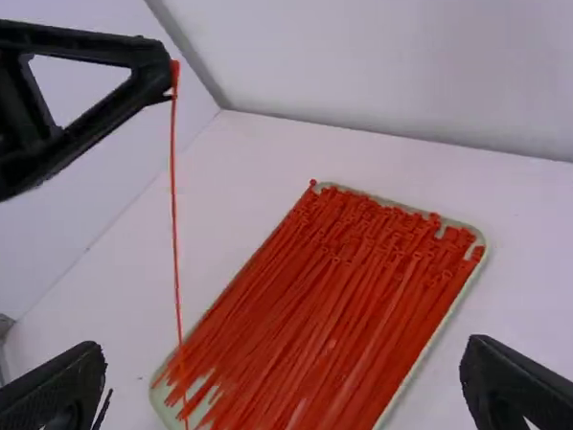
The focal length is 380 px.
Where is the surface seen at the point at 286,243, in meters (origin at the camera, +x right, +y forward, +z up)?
(0.001, 0.513, -0.039)

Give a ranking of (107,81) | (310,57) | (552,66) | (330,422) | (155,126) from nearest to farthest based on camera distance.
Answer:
1. (330,422)
2. (552,66)
3. (310,57)
4. (107,81)
5. (155,126)

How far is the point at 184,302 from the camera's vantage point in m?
0.54

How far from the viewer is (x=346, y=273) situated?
43.6cm

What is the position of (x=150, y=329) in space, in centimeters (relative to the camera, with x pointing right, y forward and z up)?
(-19.6, 53.5, -16.6)

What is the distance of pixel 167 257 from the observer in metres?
0.63

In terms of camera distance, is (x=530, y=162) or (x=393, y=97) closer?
(x=530, y=162)

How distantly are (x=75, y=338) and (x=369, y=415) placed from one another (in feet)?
1.62

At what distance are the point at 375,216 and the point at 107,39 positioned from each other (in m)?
0.39

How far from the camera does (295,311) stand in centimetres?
44.1

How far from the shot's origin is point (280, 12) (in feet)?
1.85

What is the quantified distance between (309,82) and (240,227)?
0.28 metres

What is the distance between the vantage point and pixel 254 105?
0.83 meters

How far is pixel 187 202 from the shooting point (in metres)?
0.70

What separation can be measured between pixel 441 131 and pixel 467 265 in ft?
0.76

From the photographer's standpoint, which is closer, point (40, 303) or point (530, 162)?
point (530, 162)

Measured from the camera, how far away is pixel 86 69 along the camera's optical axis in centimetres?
68.1

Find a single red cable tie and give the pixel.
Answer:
(175, 227)
